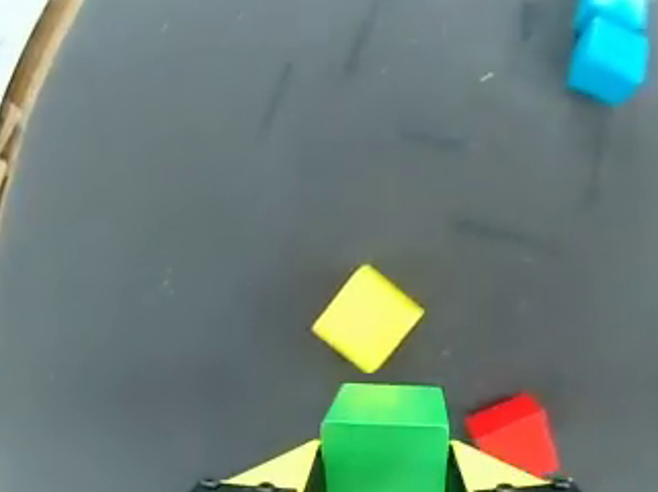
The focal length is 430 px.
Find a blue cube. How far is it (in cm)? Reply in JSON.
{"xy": [607, 64], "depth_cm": 16.3}
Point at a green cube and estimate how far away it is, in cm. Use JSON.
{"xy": [386, 433], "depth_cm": 9.8}
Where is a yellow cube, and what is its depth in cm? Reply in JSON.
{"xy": [367, 320], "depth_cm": 16.7}
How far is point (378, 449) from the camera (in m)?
0.097
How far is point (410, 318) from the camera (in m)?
0.168
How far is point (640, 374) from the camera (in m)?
0.191
